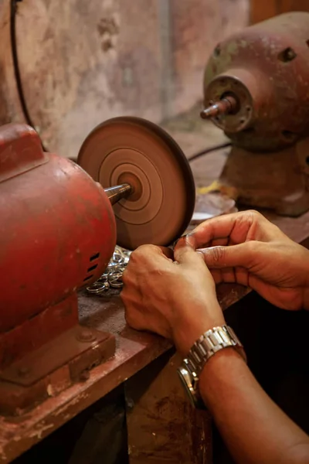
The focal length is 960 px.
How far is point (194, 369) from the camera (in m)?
0.891
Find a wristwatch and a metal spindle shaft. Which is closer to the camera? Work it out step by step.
Wristwatch: pixel (203, 356), depth ≈ 88.2 cm
Metal spindle shaft: pixel (220, 107), depth ≈ 125.7 cm
Compare the depths: 88.2 < 125.7
Closer to the camera: wristwatch
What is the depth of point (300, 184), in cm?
133.9
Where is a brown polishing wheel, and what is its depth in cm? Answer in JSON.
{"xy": [146, 179], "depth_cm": 106.5}
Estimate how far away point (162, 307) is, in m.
0.935
